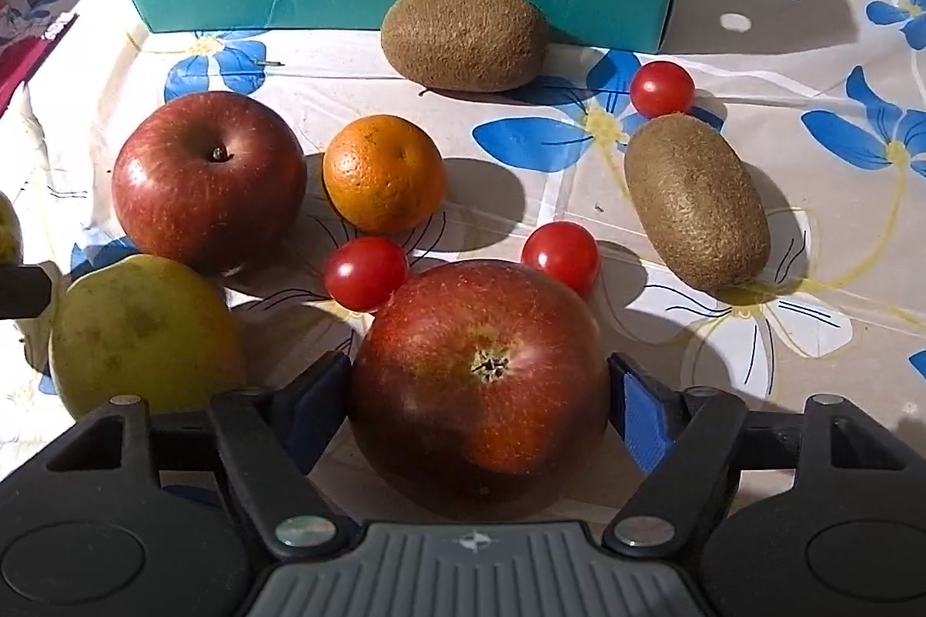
[INFO] the small orange at <383, 172>/the red apple at <477, 408> farther from lens: the small orange
[INFO] width of the small orange at <383, 172>: 0.040 m
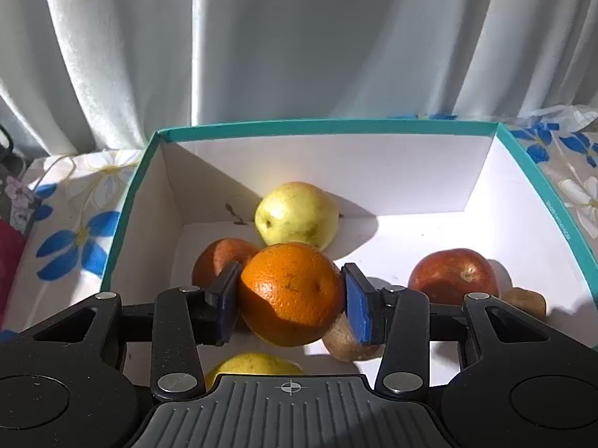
[INFO] the yellow fruit at <298, 211>/the orange at <292, 290> farther from lens: the yellow fruit
[INFO] width of the orange at <292, 290>: 0.036 m
